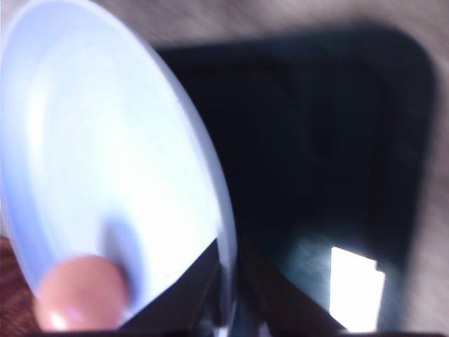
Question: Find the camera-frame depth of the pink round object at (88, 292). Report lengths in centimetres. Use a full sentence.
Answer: The distance from the camera to the pink round object at (88, 292) is 15.9 centimeters.

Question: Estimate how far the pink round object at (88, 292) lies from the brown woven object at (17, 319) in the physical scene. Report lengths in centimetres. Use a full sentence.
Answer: As the crow flies, the brown woven object at (17, 319) to the pink round object at (88, 292) is 16.6 centimeters.

